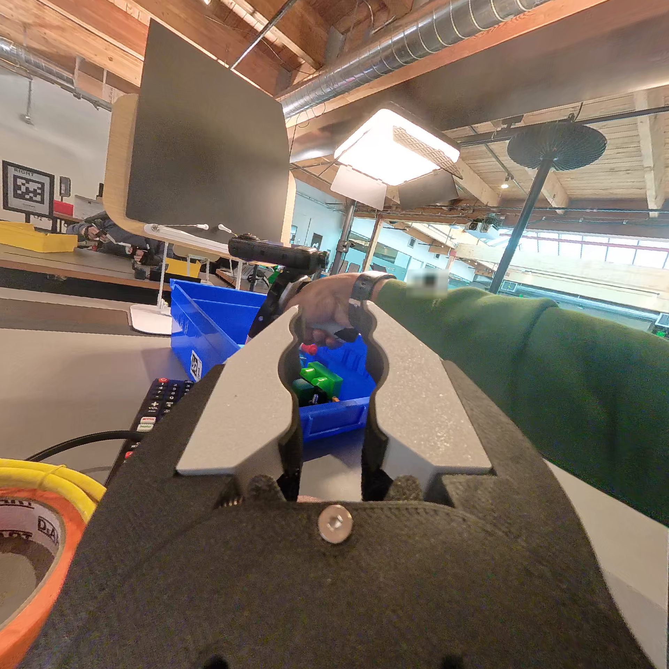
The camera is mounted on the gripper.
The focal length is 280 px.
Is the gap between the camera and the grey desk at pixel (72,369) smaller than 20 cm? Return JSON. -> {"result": false}
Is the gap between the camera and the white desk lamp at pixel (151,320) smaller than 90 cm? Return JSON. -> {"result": true}
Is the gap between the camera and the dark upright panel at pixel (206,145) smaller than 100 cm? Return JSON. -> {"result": true}
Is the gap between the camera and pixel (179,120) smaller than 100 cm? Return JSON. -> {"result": true}
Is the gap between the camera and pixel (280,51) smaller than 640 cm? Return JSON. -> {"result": true}
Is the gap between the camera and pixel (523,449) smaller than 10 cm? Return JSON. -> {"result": true}
